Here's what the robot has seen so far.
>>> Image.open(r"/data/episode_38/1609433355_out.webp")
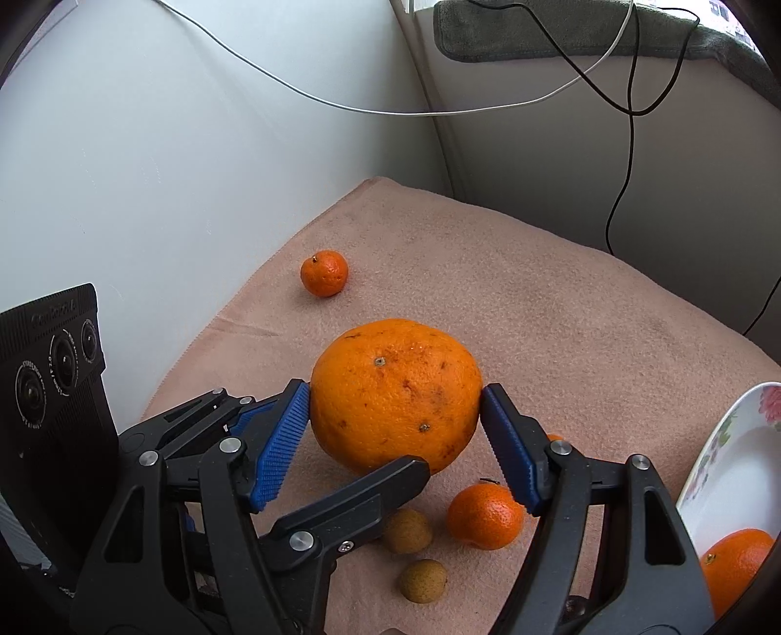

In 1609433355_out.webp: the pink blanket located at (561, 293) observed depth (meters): 0.181
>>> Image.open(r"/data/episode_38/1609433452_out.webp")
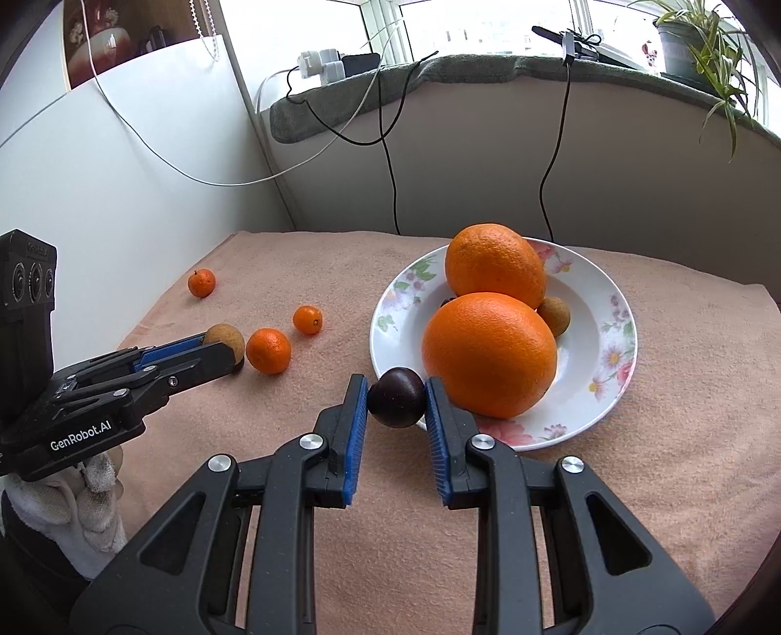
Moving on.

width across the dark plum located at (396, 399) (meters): 0.024
